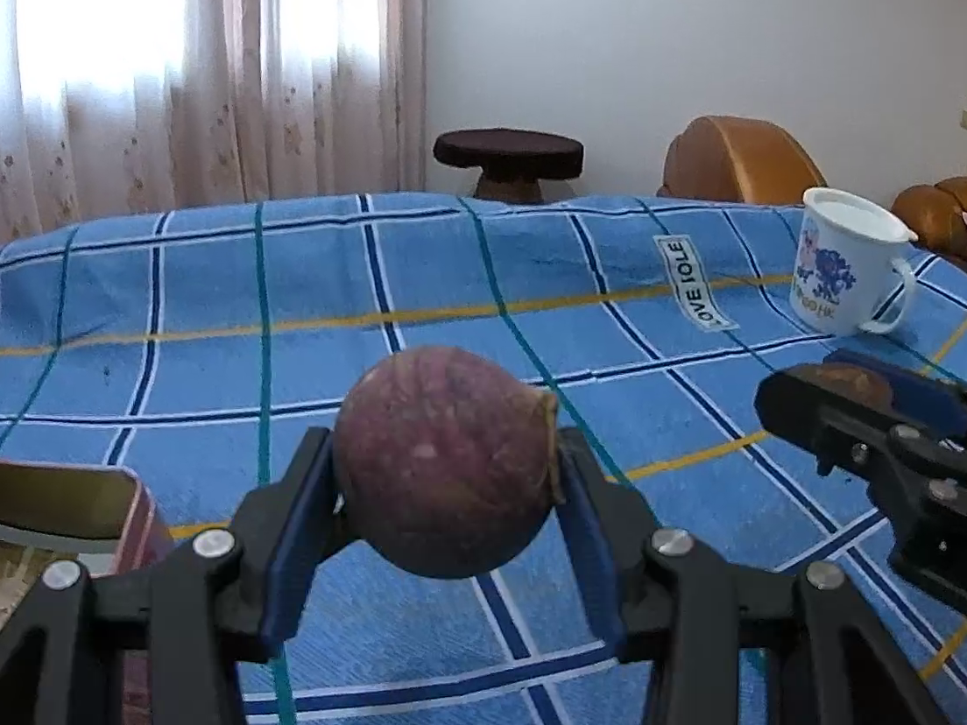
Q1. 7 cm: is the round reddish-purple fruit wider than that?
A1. no

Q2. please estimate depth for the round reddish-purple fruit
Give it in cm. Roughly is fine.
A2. 9

